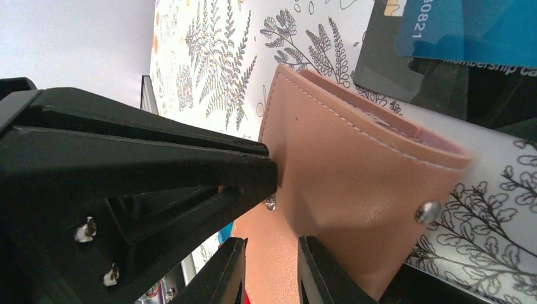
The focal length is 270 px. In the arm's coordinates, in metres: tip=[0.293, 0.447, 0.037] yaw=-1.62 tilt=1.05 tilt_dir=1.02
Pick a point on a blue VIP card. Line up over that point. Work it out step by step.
Blue VIP card: pixel (470, 31)
Spot straight below the gripper: (303, 244)
Offset right in the image ≈ 0.051 m
Offset up in the image ≈ 0.063 m
Image right, in the arm's axes = (cos(yaw), sin(yaw)) = (cos(-1.62), sin(-1.62)) = (-0.049, -0.999)
Image up, in the arm's axes = (-sin(yaw), cos(yaw)) = (0.999, -0.049)
Move = offset right · image right + offset up · image up = 0.051 · (-0.049, -0.999) + 0.063 · (0.999, -0.049) = (0.060, -0.054) m
New position = tip + move = (0.293, 0.447) + (0.060, -0.054) = (0.353, 0.393) m
Length of the move = √(0.060² + (-0.054)²) = 0.081 m
Lined up before moving (within 0.02 m)? 0.081 ≥ 0.02, so no
